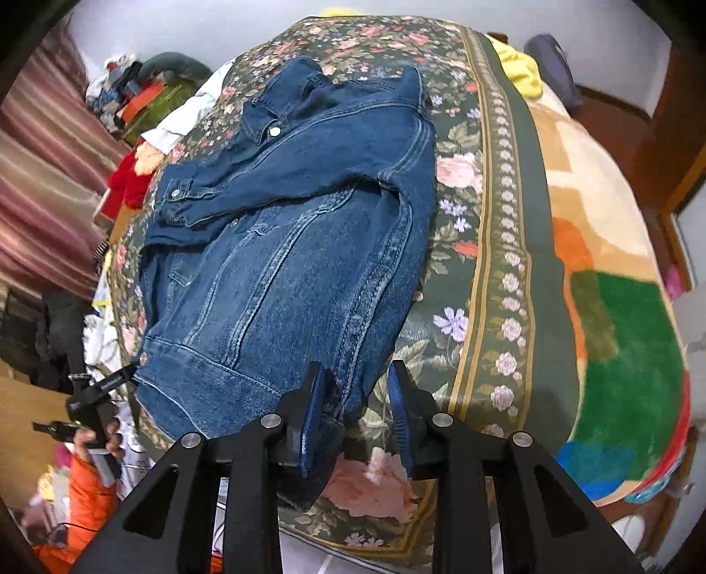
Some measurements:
further back: the floral bedspread at <477, 265> or point <411, 154>:
point <411, 154>
depth of the blue denim jacket at <287, 247> (centimeters):
17
depth at point <206, 113> (centimeters):
56
nearer item, point <471, 326> vs point <142, 334>:
point <471, 326>
point <482, 176> observed depth (centimeters):
21
viewer distance to point <502, 215> (centimeters):
19
